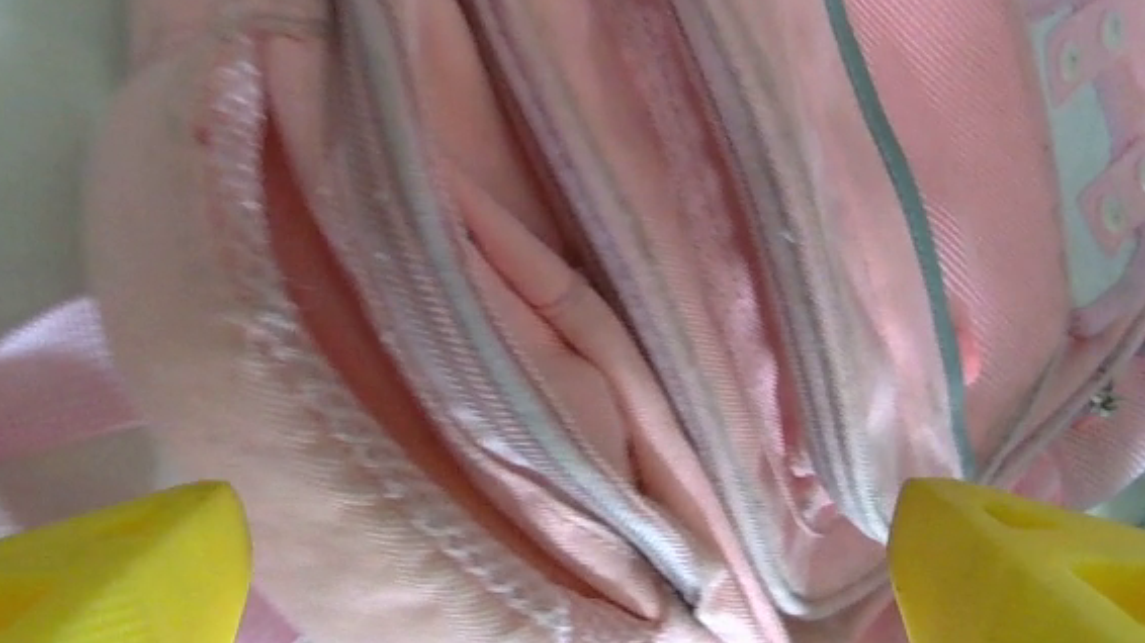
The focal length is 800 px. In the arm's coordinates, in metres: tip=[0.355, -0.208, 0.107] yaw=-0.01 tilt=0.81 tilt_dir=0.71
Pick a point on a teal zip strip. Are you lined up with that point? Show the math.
Teal zip strip: at (862, 83)
Going straight down, the gripper lands at: (439, 470)
Offset right in the image ≈ 0.098 m
Offset up in the image ≈ 0.068 m
Image right, in the arm's axes = (cos(yaw), sin(yaw)) = (cos(-0.01), sin(-0.01)) = (1.000, -0.010)
Image up, in the arm's axes = (-sin(yaw), cos(yaw)) = (0.010, 1.000)
Move = offset right × image right + offset up × image up = 0.098 × (1.000, -0.010) + 0.068 × (0.010, 1.000) = (0.099, 0.067) m
Goal = tip + move = (0.355, -0.208) + (0.099, 0.067) = (0.454, -0.141) m
Length of the move = √(0.099² + 0.067²) = 0.120 m
Lined up (within 0.02 m)? 0.120 ≥ 0.02, so no
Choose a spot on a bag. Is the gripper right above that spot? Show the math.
Bag: at (646, 154)
Going straight down, the gripper lands at: (439, 470)
Offset right in the image ≈ 0.036 m
Offset up in the image ≈ 0.048 m
Image right, in the arm's axes = (cos(yaw), sin(yaw)) = (cos(-0.01), sin(-0.01)) = (1.000, -0.010)
Image up, in the arm's axes = (-sin(yaw), cos(yaw)) = (0.010, 1.000)
Move = offset right × image right + offset up × image up = 0.036 × (1.000, -0.010) + 0.048 × (0.010, 1.000) = (0.036, 0.048) m
Goal = tip + move = (0.355, -0.208) + (0.036, 0.048) = (0.391, -0.160) m
Length of the move = √(0.036² + 0.048²) = 0.060 m
Lined up (within 0.02 m)? 0.060 ≥ 0.02, so no
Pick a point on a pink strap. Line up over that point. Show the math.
Pink strap: at (43, 393)
Going straight down, the gripper lands at: (439, 470)
Offset right in the image ≈ -0.045 m
Offset up in the image ≈ 0.009 m
Image right, in the arm's axes = (cos(yaw), sin(yaw)) = (cos(-0.01), sin(-0.01)) = (1.000, -0.010)
Image up, in the arm's axes = (-sin(yaw), cos(yaw)) = (0.010, 1.000)
Move = offset right × image right + offset up × image up = -0.045 × (1.000, -0.010) + 0.009 × (0.010, 1.000) = (-0.045, 0.009) m
Goal = tip + move = (0.355, -0.208) + (-0.045, 0.009) = (0.310, -0.199) m
Length of the move = √((-0.045)² + 0.009²) = 0.046 m
Lined up before moving (within 0.02 m)? 0.046 ≥ 0.02, so no
